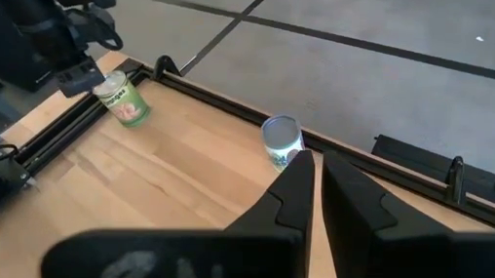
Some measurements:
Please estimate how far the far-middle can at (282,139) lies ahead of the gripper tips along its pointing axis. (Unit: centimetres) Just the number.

34.9

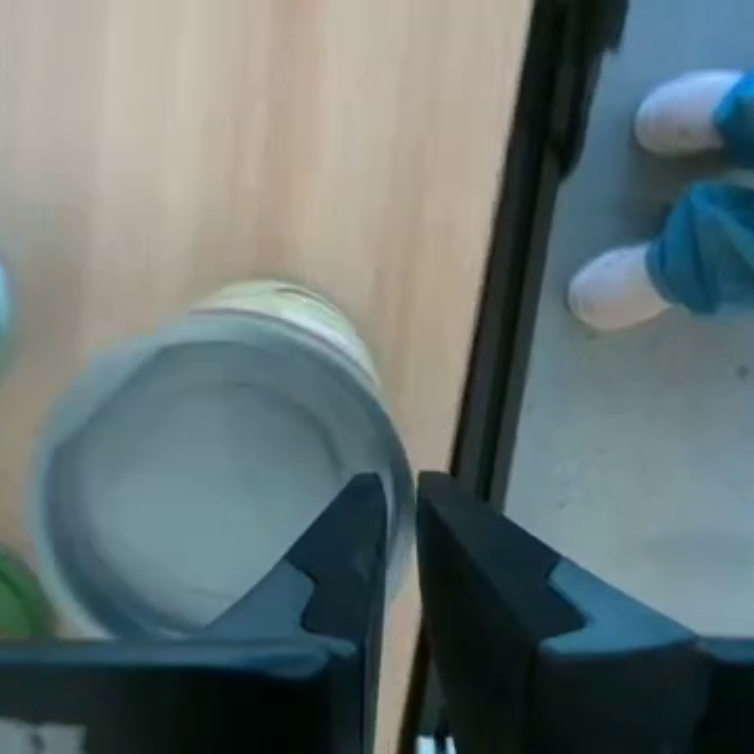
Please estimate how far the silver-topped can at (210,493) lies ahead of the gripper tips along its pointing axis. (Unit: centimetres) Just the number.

1.2

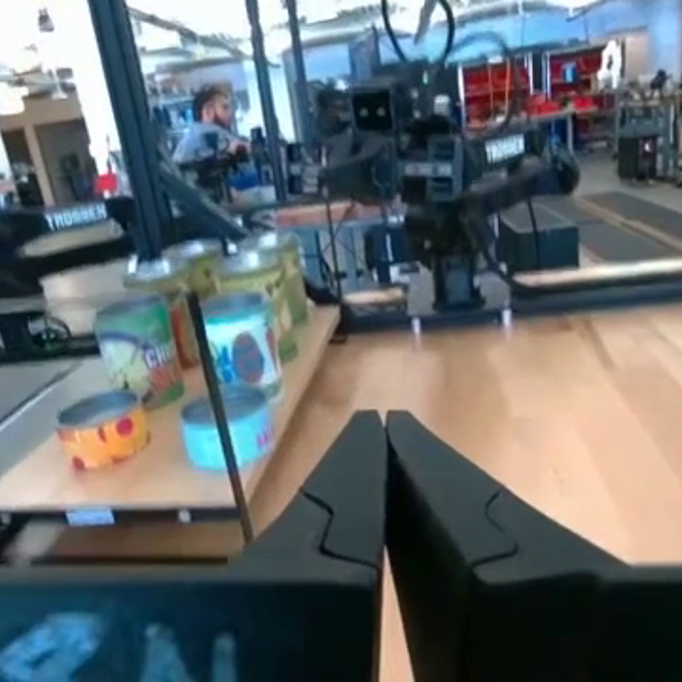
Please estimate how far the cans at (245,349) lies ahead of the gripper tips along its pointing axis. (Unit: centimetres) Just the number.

34.0

